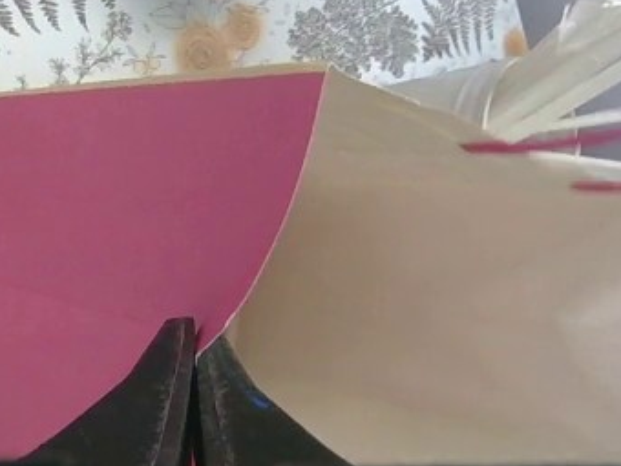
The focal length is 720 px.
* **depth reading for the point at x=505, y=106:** 42.5 centimetres
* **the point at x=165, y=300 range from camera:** 14.4 centimetres
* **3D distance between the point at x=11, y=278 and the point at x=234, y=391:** 10.6 centimetres
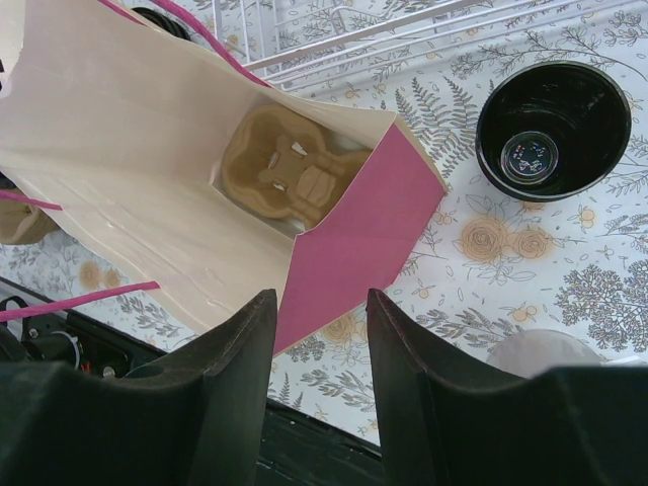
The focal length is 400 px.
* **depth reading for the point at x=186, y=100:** 31.6 centimetres
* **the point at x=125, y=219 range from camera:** 22.5 centimetres
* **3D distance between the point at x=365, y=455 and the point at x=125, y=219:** 34.4 centimetres
